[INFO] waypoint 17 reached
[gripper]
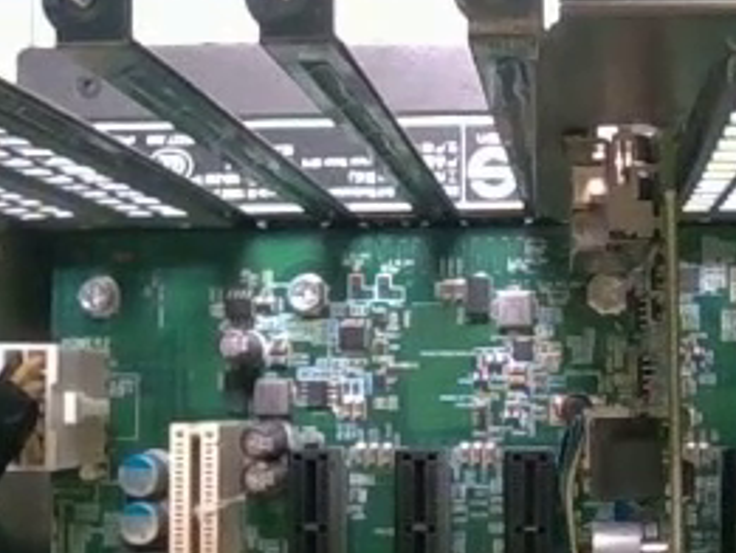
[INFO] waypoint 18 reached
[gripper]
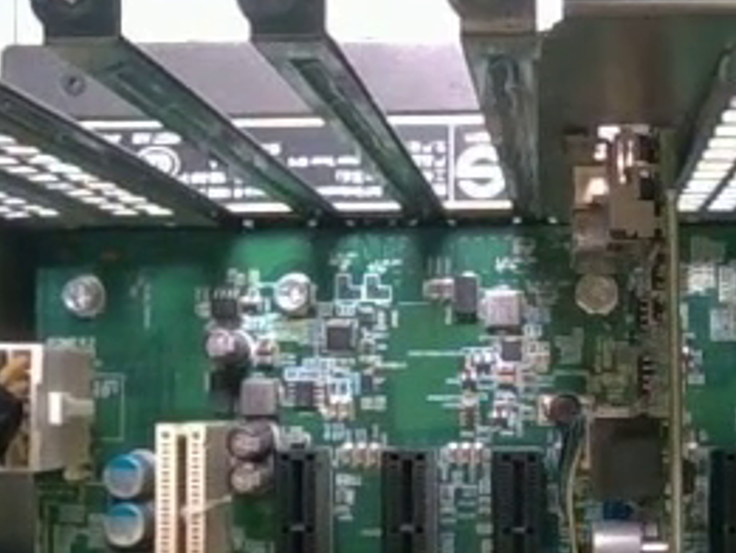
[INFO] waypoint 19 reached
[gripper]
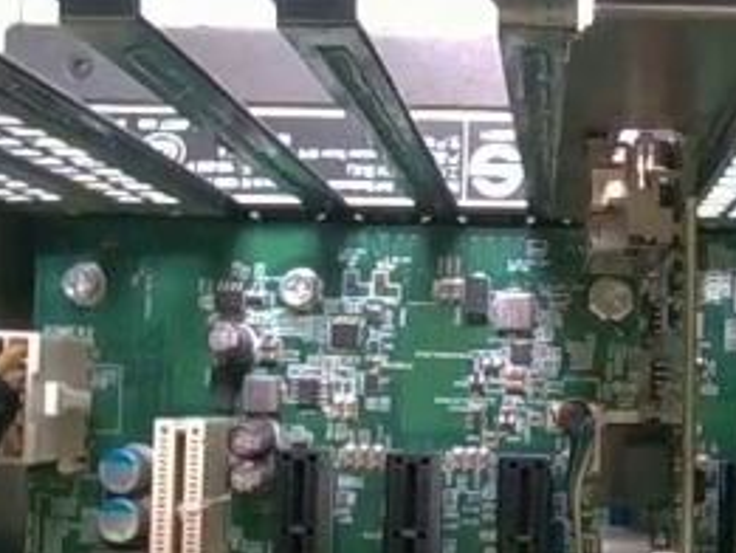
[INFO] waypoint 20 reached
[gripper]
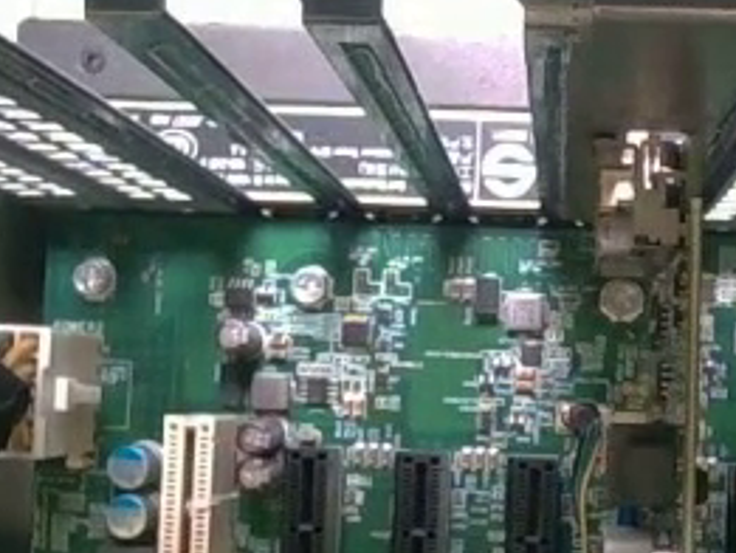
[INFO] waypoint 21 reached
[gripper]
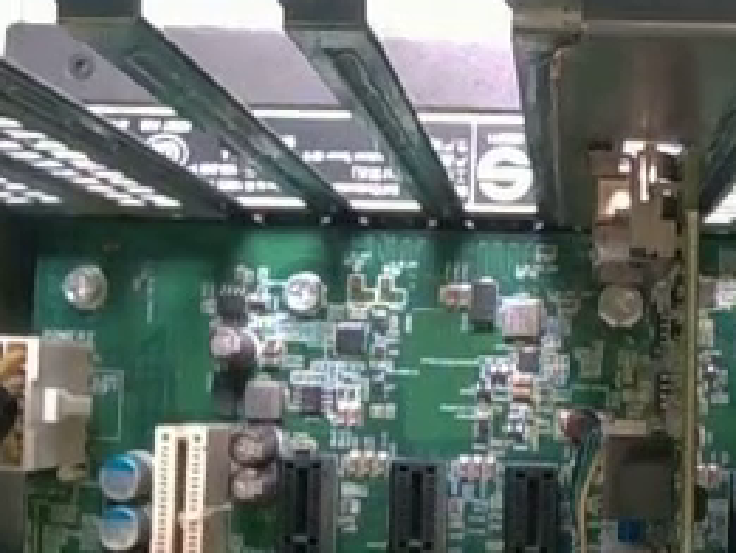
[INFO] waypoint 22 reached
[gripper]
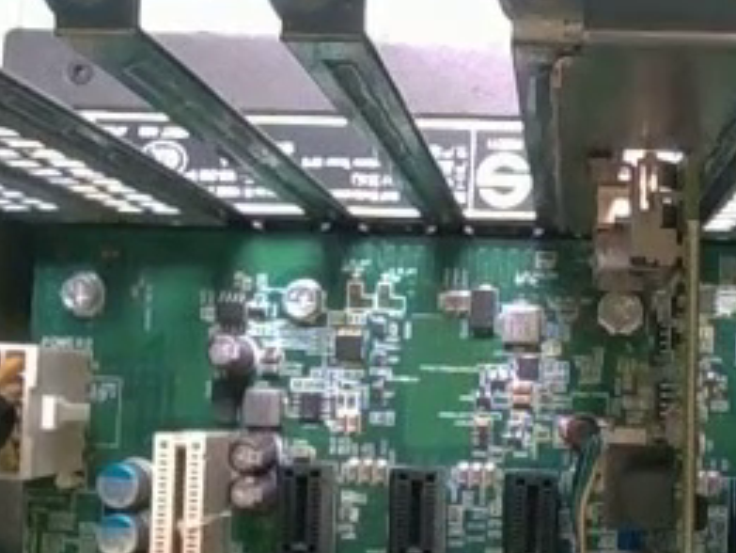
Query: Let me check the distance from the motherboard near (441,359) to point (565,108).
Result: 9.5 cm
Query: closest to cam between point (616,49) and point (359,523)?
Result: Point (616,49)
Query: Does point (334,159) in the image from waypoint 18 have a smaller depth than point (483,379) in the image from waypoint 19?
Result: Yes
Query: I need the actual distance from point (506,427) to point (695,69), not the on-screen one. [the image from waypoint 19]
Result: 10.7 cm
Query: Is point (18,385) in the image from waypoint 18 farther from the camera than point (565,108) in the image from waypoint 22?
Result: Yes
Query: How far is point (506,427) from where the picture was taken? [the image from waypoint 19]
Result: 20.5 cm
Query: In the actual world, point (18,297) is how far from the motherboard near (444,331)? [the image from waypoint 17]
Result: 8.4 cm
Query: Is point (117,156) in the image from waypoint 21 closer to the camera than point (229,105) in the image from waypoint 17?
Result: No
